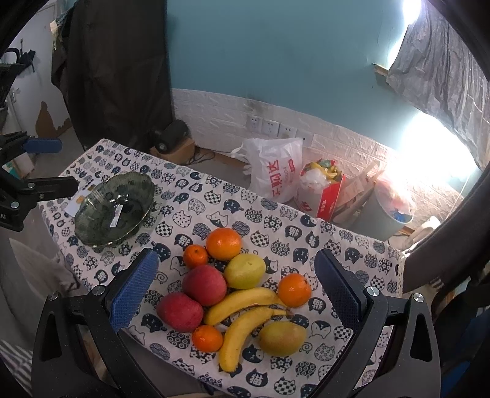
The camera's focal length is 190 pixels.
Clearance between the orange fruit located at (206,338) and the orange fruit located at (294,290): 0.120 m
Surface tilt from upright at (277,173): 31°
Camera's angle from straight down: 39°
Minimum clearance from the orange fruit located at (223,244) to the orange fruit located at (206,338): 0.125 m
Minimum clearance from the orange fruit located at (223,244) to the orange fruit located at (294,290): 0.093 m
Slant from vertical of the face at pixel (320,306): 90°
